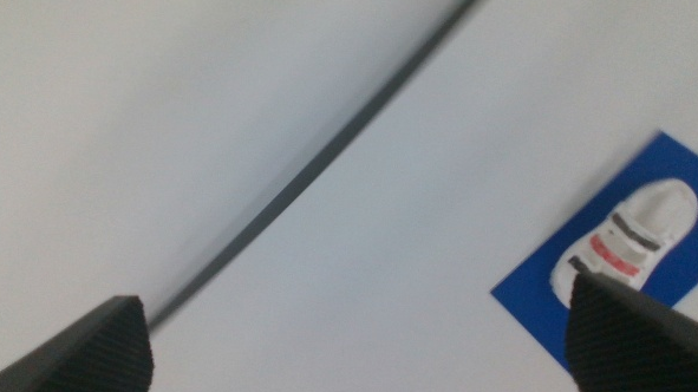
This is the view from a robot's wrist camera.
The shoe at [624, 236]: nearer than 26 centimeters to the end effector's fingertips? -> No.
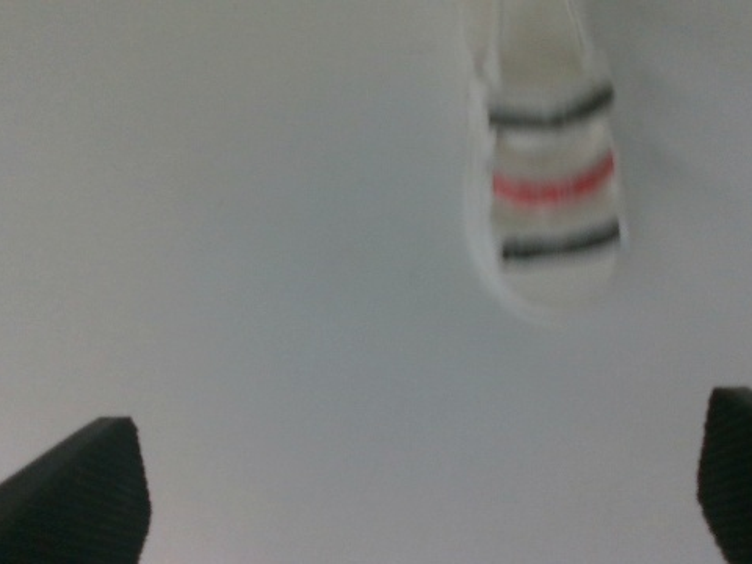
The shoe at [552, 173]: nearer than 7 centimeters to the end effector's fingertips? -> No.
